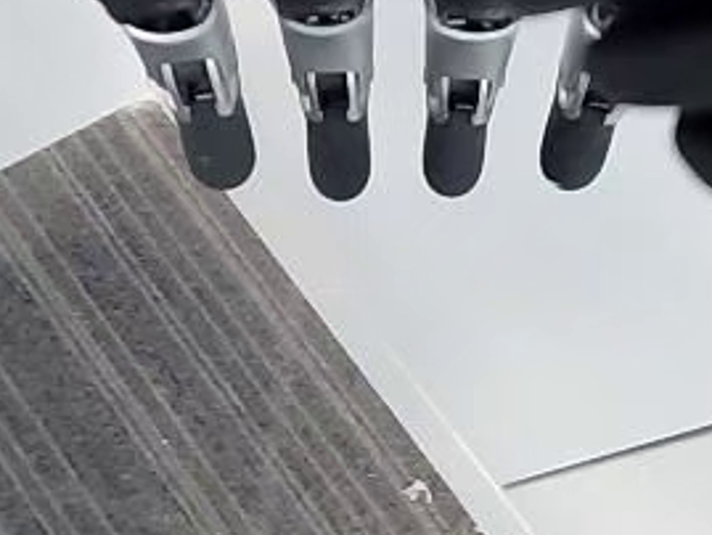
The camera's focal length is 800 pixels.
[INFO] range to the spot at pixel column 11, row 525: 59.8 centimetres.
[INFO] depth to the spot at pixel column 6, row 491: 60.1 centimetres.
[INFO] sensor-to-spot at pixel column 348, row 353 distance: 64.4 centimetres.
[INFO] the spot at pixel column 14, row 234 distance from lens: 63.6 centimetres.
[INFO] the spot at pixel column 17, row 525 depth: 59.8 centimetres.
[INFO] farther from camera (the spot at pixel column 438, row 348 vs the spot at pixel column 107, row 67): The spot at pixel column 107, row 67.
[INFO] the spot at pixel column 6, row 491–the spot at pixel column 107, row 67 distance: 30.6 centimetres.
